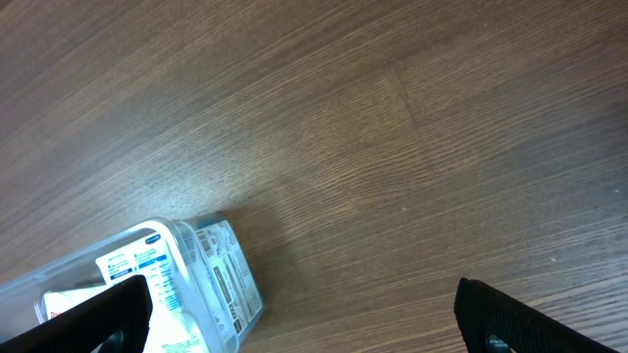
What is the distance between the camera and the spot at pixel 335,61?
~28.2 cm
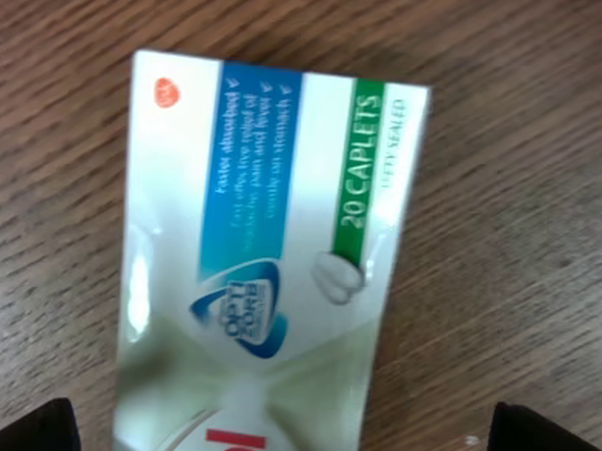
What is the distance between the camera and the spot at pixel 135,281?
~8.7 cm
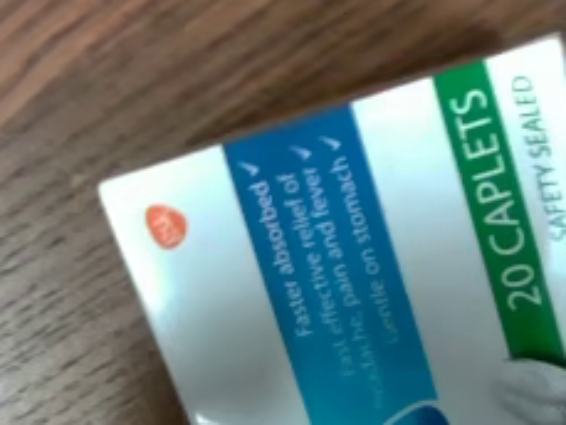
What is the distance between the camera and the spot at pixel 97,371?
~12.0 cm
